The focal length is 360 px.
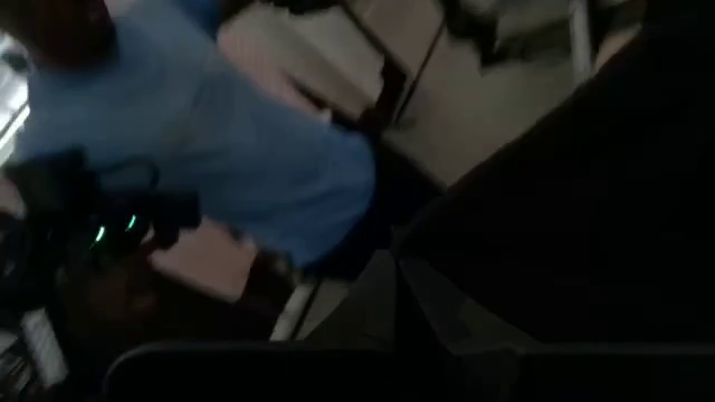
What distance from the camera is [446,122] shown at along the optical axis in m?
2.361

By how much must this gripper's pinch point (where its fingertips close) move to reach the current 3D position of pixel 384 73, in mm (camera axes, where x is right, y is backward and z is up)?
(178, -2616, 997)

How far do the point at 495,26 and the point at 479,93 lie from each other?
153.3cm

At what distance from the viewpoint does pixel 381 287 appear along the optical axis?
7.8 cm

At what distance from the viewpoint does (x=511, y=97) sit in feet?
6.716

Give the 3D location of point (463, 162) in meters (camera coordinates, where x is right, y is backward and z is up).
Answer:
(0.587, -2.059, 0.230)

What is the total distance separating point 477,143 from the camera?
205.5cm

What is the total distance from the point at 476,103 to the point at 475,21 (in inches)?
59.55

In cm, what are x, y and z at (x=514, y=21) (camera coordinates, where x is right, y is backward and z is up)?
(36.3, -84.4, 42.6)

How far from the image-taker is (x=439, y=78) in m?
2.693

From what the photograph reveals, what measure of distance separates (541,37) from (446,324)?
93.9cm

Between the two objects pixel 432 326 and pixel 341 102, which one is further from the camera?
pixel 341 102

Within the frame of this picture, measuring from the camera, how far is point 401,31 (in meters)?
3.121

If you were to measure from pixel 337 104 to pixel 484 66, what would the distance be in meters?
1.680

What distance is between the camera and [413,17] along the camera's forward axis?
3.136 m

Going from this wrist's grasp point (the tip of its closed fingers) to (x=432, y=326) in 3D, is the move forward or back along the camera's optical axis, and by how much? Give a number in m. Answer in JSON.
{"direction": "back", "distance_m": 0.044}

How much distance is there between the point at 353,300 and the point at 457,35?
91.9cm

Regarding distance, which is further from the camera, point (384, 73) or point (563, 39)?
point (384, 73)

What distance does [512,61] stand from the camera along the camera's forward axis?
86.7cm

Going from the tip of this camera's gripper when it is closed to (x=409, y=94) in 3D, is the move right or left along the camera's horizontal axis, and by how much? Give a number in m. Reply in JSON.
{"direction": "right", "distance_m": 0.383}

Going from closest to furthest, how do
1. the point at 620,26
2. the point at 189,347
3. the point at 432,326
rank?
the point at 189,347 < the point at 432,326 < the point at 620,26

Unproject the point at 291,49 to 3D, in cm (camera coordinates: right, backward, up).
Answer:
(-43.6, -228.3, 97.0)

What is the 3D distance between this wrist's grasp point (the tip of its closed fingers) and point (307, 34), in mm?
2465

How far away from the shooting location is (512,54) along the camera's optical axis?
0.861 meters

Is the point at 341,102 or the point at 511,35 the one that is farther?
the point at 341,102

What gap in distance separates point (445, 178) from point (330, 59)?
1080mm

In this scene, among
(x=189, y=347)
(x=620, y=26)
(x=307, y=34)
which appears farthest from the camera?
(x=307, y=34)
